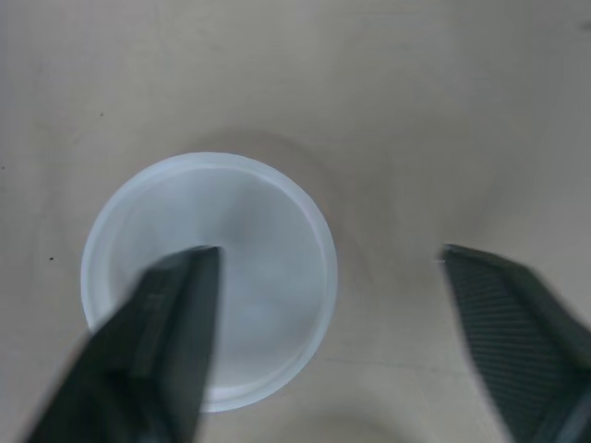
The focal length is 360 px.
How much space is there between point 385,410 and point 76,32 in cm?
14.9

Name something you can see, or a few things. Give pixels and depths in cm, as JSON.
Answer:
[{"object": "lid", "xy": [250, 268], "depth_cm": 10.2}]

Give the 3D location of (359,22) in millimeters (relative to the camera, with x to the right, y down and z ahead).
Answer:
(19, -60, 109)

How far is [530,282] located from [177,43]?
114mm

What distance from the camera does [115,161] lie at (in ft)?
0.359

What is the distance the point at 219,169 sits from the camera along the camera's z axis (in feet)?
0.328

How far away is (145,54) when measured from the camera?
0.111 meters

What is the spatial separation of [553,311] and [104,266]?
0.356 ft

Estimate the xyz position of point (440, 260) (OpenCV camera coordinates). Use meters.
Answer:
(0.042, 0.011, 0.104)

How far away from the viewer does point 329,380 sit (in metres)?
0.105

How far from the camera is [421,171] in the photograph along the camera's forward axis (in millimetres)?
106

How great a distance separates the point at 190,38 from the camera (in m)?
0.111

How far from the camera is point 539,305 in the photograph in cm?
6.7

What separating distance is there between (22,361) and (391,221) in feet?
0.389

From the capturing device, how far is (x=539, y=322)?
64mm
